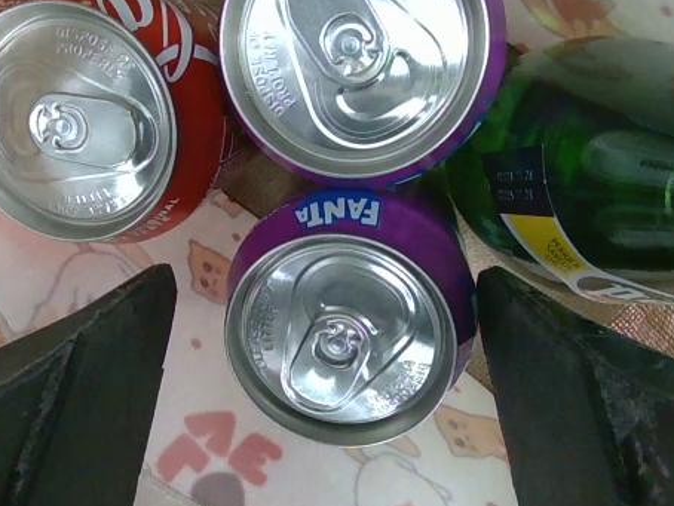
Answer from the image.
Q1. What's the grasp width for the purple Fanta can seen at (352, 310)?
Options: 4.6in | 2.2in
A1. 2.2in

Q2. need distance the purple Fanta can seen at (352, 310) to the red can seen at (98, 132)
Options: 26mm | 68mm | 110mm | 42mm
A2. 68mm

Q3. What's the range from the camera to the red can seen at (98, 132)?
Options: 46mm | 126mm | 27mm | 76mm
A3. 126mm

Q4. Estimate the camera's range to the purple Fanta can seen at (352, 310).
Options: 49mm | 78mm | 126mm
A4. 126mm

